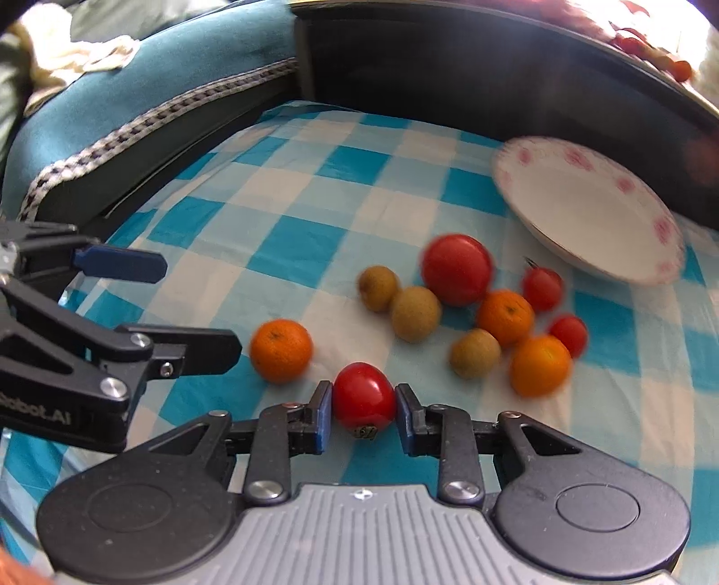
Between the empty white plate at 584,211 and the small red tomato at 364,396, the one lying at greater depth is the empty white plate.
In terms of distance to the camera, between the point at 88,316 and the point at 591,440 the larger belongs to the point at 88,316.
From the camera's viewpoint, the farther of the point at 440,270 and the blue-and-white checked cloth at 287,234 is the blue-and-white checked cloth at 287,234.
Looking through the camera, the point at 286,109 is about 36.7 cm away.
